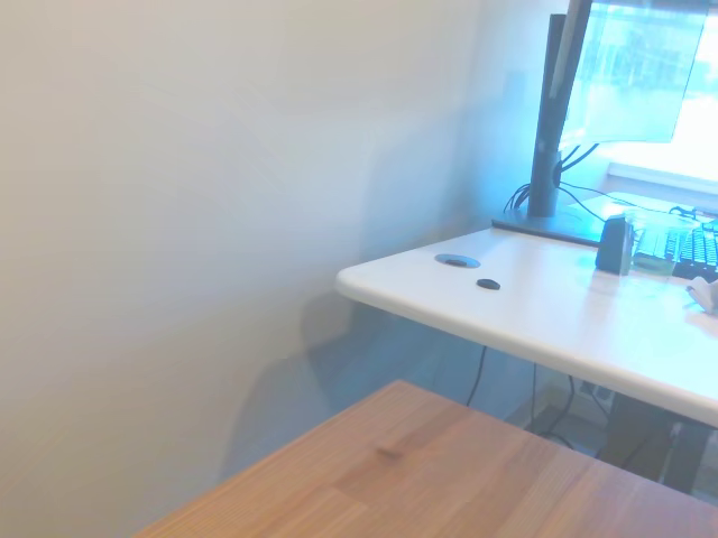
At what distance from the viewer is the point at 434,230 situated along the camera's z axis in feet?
4.037

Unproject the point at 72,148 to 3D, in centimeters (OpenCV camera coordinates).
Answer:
(-25.2, -11.0, 61.7)

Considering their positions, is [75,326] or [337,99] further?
[337,99]

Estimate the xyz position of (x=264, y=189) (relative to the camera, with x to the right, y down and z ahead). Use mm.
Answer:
(-112, -100, 834)

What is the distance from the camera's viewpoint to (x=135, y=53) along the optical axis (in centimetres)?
64.1

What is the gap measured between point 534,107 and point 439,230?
0.405 m

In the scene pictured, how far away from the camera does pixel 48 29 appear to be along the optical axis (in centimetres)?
57.1

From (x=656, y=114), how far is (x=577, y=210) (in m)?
0.272

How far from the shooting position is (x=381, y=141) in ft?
3.333

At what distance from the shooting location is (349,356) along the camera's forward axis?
43.37 inches

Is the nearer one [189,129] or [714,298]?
[189,129]

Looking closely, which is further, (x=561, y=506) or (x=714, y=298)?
(x=714, y=298)

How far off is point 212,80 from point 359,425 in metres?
0.401

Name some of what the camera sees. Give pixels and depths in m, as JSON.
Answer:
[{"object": "monitor", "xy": [627, 67], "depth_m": 1.360}, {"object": "white desk", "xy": [528, 303], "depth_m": 0.860}]

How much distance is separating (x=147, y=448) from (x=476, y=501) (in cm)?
45.8

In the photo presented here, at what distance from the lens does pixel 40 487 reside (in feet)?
2.256

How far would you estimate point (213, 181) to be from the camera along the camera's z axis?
0.763 meters

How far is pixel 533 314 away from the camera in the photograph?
82.1 centimetres
